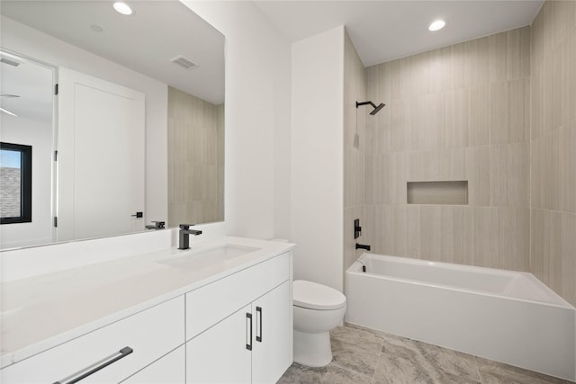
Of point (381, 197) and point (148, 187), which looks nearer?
point (148, 187)

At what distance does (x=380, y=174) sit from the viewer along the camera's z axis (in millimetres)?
2867

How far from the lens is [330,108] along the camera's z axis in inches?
90.8

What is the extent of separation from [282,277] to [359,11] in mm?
2131

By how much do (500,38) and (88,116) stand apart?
3.25 meters

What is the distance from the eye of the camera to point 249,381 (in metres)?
1.17

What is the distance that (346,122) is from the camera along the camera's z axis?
2.32 m

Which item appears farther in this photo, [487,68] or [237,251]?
[487,68]

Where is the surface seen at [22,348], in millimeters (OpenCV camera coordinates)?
(-506, 298, 487)

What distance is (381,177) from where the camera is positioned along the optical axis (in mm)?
2863

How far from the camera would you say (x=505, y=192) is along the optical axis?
234 cm

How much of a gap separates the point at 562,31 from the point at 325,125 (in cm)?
169

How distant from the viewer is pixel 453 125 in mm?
2523

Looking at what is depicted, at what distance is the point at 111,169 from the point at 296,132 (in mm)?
1688

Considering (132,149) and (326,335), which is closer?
(132,149)

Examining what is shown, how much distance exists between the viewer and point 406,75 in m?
2.75

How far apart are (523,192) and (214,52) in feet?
9.13

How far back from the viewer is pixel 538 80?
2.09 meters

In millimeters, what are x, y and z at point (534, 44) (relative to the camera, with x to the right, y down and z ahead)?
(2077, -1246, 2160)

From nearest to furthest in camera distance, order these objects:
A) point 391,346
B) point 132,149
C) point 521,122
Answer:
point 132,149 < point 391,346 < point 521,122

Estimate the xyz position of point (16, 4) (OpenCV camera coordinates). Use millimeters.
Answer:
(-908, -626, 856)

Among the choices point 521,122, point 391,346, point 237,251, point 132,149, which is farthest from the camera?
point 521,122

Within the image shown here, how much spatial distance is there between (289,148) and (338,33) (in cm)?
110
